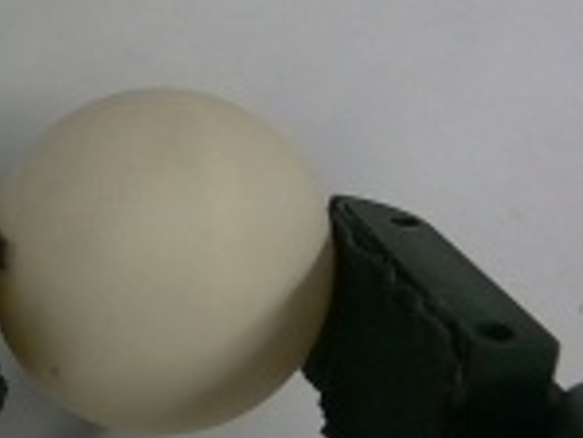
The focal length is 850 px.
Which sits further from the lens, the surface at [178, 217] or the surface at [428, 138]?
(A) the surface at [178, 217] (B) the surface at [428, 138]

B

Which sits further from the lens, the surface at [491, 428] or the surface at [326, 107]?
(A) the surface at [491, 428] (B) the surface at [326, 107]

B

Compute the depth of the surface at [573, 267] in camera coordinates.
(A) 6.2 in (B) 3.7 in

A

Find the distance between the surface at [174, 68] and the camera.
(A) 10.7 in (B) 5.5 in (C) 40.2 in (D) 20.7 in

B

